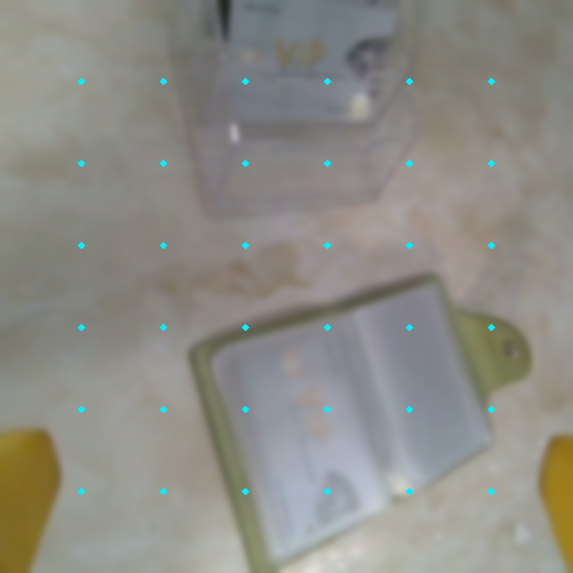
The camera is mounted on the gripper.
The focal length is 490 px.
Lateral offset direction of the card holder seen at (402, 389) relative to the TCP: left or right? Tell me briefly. The answer is right.
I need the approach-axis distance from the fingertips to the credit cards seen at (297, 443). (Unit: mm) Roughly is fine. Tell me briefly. About 99 millimetres.
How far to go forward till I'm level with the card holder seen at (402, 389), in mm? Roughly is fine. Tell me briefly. 134 millimetres in the pointing direction.
